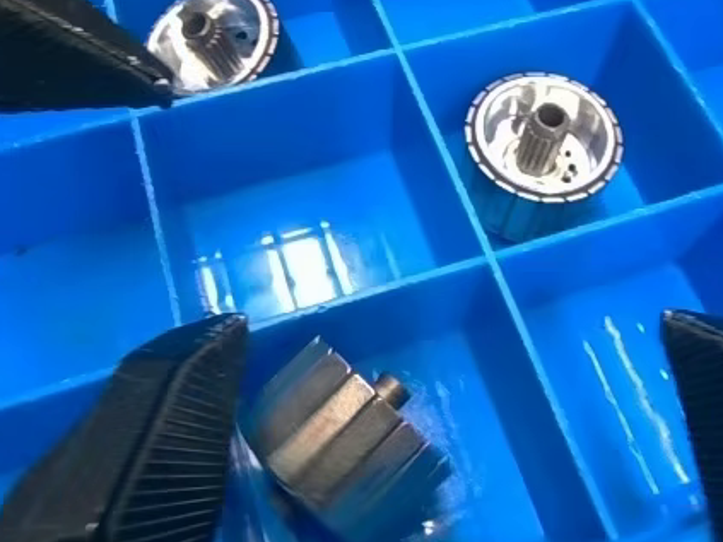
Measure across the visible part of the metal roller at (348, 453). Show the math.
True size ≈ 2.8 cm
Endpoints: (300, 502), (411, 391)
Apparent size = sqrt((411 - 300)^2 + (502 - 391)^2) = 157 px
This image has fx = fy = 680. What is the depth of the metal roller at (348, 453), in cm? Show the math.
Distance = focal length * true size / apparent size = 680 * 2.8 / 157 = 12.1 cm
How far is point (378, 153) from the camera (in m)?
0.175
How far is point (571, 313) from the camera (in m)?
0.156
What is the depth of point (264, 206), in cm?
16.9
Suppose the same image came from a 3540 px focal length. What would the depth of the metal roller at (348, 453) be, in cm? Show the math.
Distance = focal length * true size / apparent size = 3540 * 2.8 / 157 = 63.1 cm
